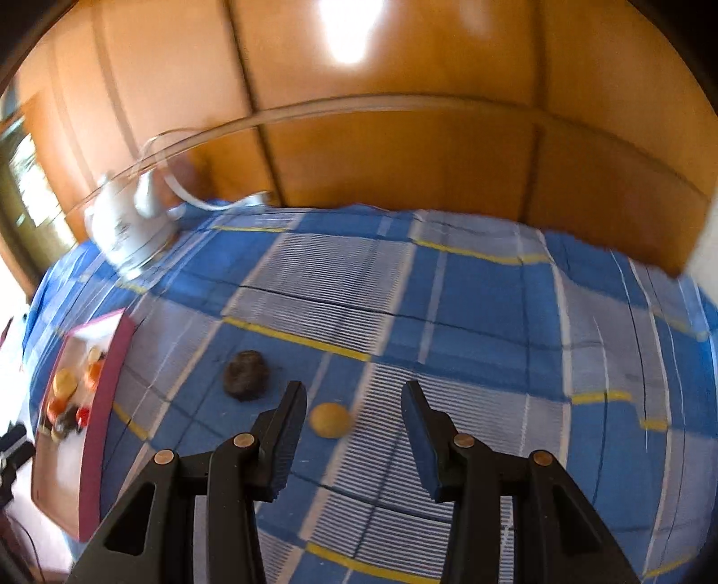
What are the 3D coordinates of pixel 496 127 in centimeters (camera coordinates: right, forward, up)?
(17.1, 24.1, 22.3)

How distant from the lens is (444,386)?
19.8 cm

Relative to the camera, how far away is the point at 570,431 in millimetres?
151

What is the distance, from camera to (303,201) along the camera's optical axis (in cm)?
42.2

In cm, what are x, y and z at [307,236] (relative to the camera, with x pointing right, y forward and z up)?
(-5.9, 34.5, 10.0)

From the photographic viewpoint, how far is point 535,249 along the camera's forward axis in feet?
0.871

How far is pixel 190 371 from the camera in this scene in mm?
237

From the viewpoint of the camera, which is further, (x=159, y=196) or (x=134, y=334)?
(x=159, y=196)

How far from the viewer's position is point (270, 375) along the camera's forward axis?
0.227 m

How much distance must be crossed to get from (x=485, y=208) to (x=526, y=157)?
0.323 ft

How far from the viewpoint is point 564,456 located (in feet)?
0.463

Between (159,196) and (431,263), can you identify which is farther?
(159,196)

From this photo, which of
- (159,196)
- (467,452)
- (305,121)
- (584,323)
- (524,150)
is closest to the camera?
(467,452)

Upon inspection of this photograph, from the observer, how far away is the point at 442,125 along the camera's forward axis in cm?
26.5

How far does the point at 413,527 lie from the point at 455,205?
372mm

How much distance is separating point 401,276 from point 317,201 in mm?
225

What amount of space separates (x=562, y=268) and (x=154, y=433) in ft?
1.542
